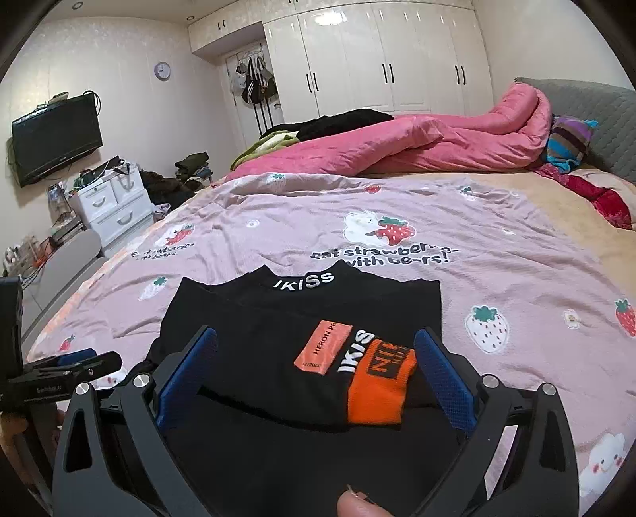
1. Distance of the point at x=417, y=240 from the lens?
Approx. 41.5 cm
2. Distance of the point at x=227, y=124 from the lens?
Approx. 291.1 cm
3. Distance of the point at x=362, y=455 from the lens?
Approx. 14.8 cm
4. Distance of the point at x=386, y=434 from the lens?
Approx. 16.1 cm
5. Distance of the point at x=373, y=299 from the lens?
Approx. 30.4 cm
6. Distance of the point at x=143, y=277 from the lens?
Approx. 46.9 cm
